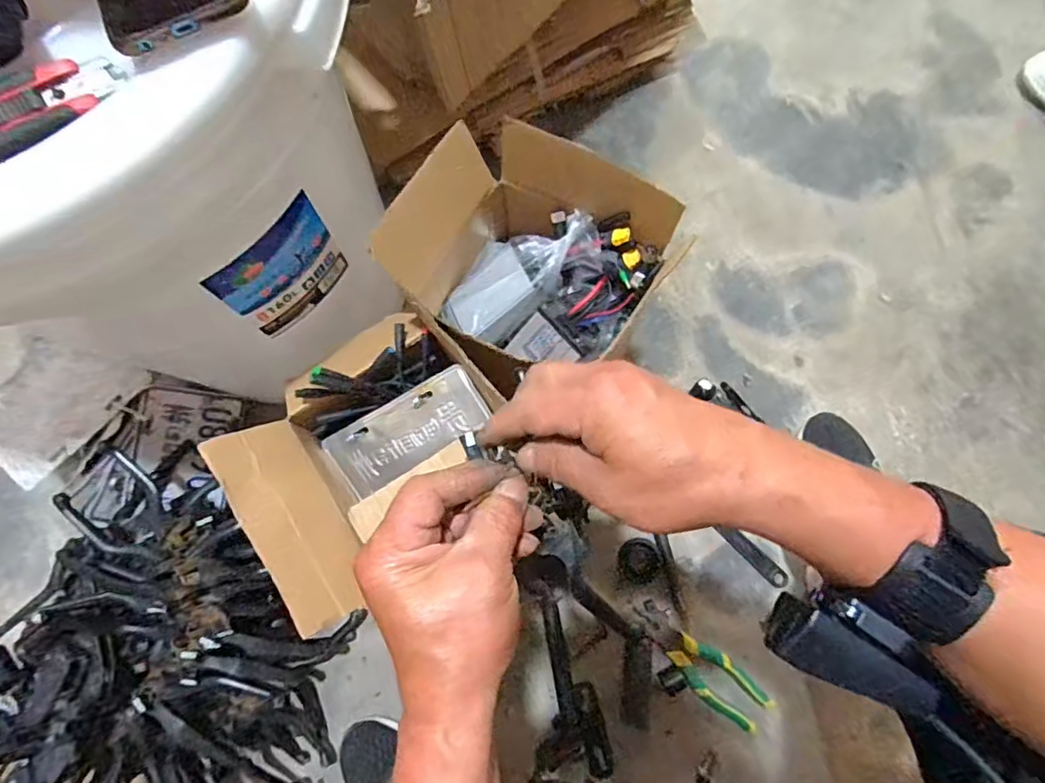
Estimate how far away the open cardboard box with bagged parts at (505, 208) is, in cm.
55.9
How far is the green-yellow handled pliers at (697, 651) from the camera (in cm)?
70.5
